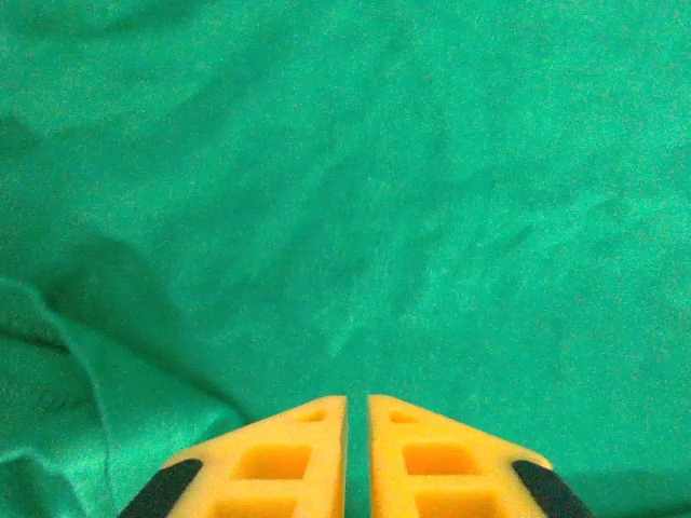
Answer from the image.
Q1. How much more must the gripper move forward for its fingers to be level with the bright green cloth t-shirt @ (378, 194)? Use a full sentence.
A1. Along the tool axis, the bright green cloth t-shirt @ (378, 194) sits beyond the tool tip by 5.3 centimeters.

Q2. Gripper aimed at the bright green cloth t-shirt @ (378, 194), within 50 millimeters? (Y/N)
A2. Y.

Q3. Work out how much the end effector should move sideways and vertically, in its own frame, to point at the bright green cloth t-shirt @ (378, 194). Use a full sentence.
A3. To line the gripper up with the bright green cloth t-shirt @ (378, 194) in its own frame, it should move 0.6 centimeters to the right and 3.5 centimeters up.

